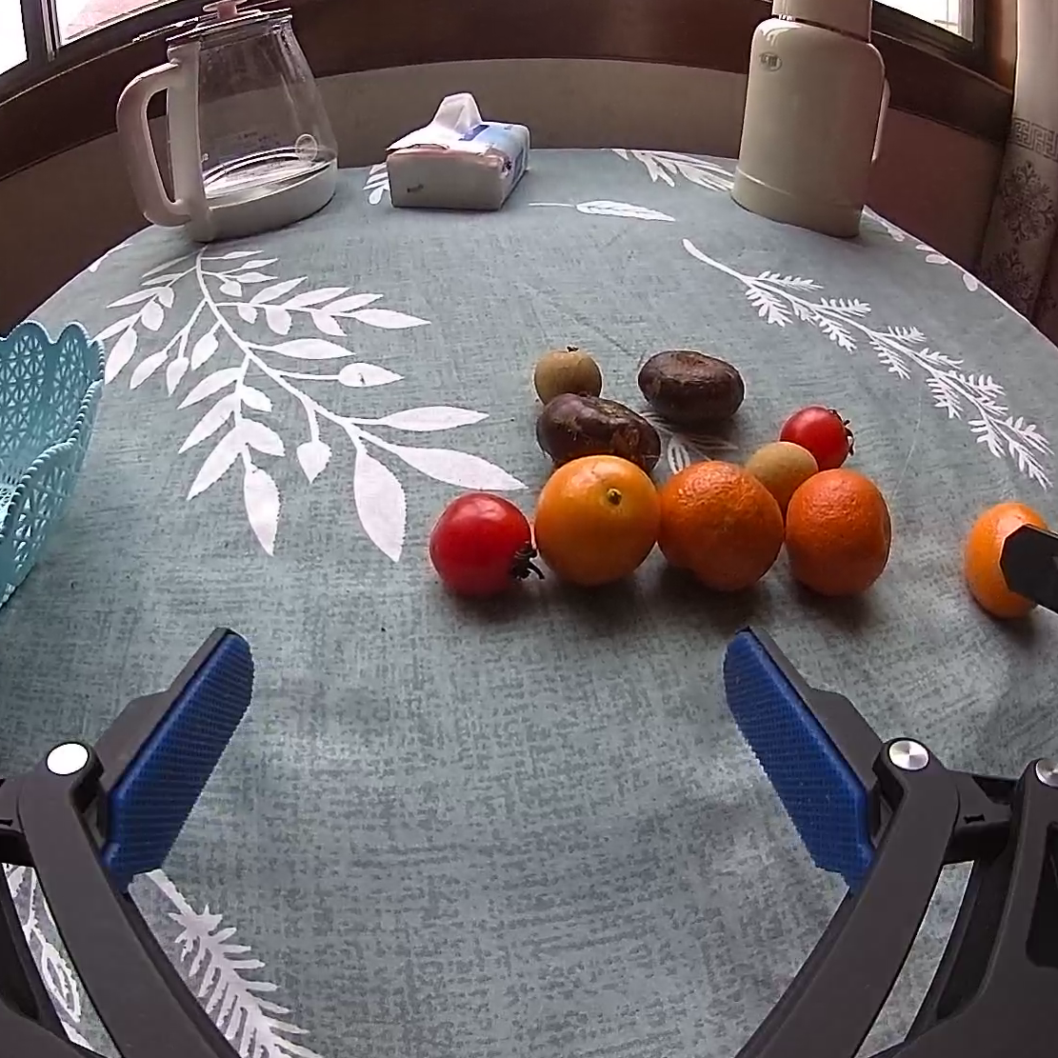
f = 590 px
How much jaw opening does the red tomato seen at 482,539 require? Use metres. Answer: 0.029 metres
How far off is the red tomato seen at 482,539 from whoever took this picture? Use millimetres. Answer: 159 millimetres
